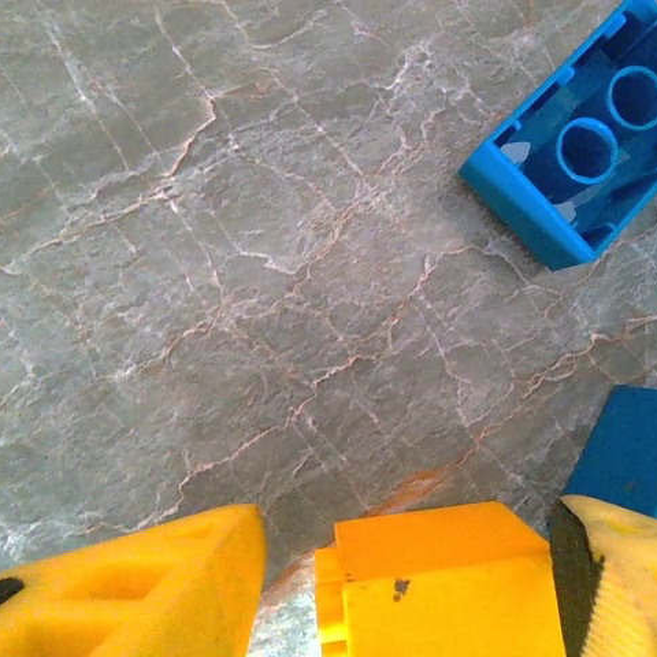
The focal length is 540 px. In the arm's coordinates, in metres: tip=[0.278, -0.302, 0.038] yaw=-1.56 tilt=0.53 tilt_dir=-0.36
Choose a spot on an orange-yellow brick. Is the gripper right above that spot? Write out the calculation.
Orange-yellow brick: pixel (430, 575)
Going straight down, the gripper lands at: (379, 490)
Offset right in the image ≈ 0.003 m
Offset up in the image ≈ -0.007 m
Image right, in the arm's axes = (cos(yaw), sin(yaw)) = (cos(-1.56), sin(-1.56)) = (0.011, -1.000)
Image up, in the arm's axes = (-sin(yaw), cos(yaw)) = (1.000, 0.011)
Move = offset right × image right + offset up × image up = 0.003 × (0.011, -1.000) + (-0.007) × (1.000, 0.011) = (-0.007, -0.003) m
New position = tip + move = (0.278, -0.302) + (-0.007, -0.003) = (0.271, -0.305) m
Distance to move = √((-0.007)² + (-0.003)²) = 0.008 m
Lined up (within 0.02 m)? 0.008 < 0.02, so yes
